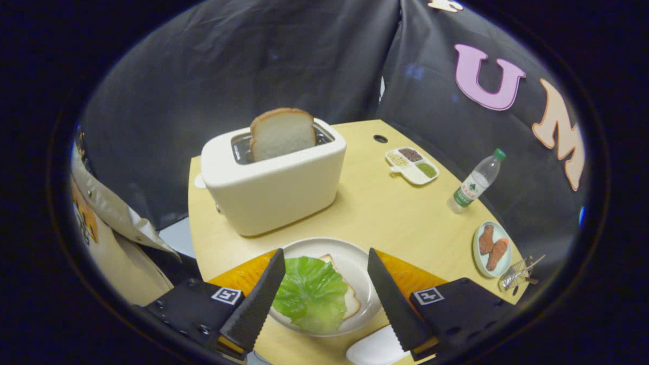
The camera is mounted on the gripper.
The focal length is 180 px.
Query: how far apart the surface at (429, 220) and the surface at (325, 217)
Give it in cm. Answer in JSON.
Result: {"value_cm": 25.0}
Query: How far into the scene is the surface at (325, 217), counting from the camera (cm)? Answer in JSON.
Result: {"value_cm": 34.8}
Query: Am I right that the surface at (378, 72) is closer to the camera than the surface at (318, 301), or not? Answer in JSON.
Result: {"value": false}
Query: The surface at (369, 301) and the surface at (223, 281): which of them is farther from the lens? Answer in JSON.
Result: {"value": "surface at (369, 301)"}
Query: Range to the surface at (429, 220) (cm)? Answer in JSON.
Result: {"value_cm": 35.9}
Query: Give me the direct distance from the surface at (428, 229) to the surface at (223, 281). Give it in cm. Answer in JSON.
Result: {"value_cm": 40.5}
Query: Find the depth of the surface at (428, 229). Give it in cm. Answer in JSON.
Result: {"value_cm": 34.2}
